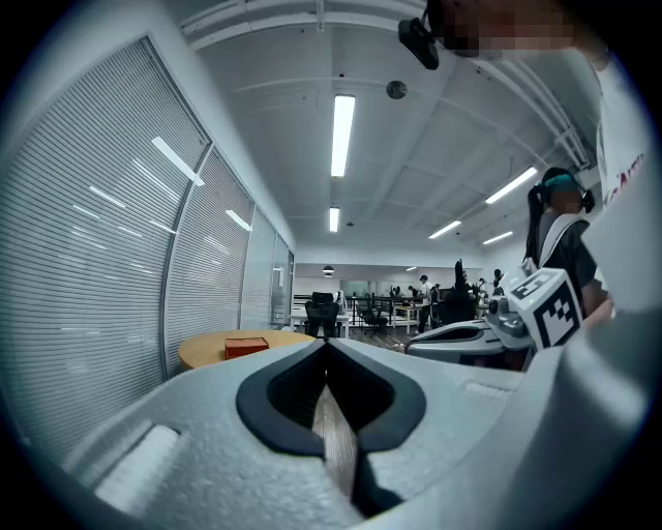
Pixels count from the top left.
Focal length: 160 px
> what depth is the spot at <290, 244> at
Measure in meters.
4.51 m.
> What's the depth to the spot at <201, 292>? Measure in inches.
45 in.
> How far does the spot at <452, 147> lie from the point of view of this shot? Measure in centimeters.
214 cm.
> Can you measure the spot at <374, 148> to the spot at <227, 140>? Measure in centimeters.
249 cm.
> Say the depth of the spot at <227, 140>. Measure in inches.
49 in.
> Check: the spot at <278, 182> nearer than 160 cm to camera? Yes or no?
No.
